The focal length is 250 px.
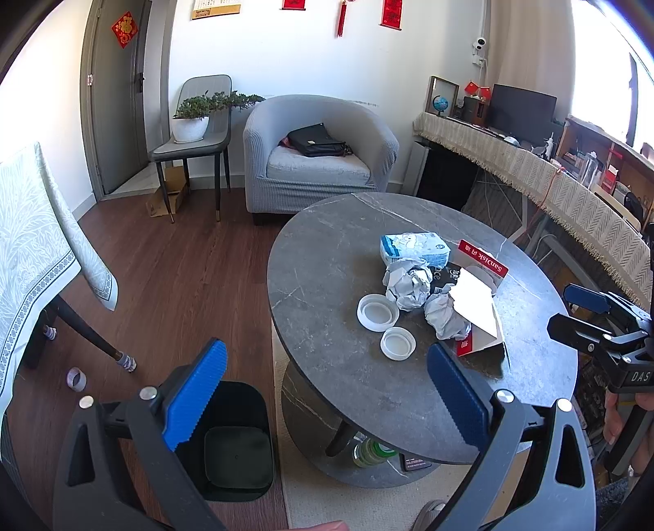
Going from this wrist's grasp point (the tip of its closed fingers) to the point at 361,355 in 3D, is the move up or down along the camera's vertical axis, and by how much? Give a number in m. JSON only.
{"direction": "down", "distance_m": 0.038}

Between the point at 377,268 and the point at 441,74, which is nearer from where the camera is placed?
the point at 377,268

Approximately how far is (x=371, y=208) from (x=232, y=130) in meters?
1.392

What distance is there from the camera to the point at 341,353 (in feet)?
0.670

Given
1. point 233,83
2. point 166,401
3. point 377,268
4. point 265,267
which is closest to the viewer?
point 166,401

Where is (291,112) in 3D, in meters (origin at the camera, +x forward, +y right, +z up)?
(1.242, -0.195, 0.921)

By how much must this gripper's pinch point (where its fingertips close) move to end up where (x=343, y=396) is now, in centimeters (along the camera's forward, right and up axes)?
(4.3, 1.4, -6.1)

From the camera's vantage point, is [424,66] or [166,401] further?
[424,66]

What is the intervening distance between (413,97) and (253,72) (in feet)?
3.533

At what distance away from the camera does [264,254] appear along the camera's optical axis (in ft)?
3.663

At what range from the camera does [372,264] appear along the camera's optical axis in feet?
0.994

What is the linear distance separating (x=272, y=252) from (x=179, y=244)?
3.476 feet

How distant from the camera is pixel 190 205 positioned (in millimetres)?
1412

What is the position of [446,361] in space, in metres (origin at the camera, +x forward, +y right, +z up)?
(0.086, 0.048, -0.036)

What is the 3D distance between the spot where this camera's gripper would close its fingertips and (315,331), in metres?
0.091

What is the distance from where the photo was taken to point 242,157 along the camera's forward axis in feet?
4.923

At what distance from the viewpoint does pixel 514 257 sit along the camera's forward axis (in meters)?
0.372

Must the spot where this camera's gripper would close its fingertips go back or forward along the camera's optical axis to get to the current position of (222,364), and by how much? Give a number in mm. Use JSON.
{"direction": "back", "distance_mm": 30}

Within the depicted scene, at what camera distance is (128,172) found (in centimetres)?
176.5

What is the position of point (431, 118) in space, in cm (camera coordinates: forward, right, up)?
(134.2, 70.8, 101.6)

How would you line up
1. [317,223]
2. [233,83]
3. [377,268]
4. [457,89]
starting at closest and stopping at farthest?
1. [377,268]
2. [317,223]
3. [233,83]
4. [457,89]

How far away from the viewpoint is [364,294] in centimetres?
26.1

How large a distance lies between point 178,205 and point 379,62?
159.3 centimetres

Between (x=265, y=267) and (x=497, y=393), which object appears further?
(x=265, y=267)

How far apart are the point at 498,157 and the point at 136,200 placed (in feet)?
7.508

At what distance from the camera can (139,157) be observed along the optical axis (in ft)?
6.161

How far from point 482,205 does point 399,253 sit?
1.654m
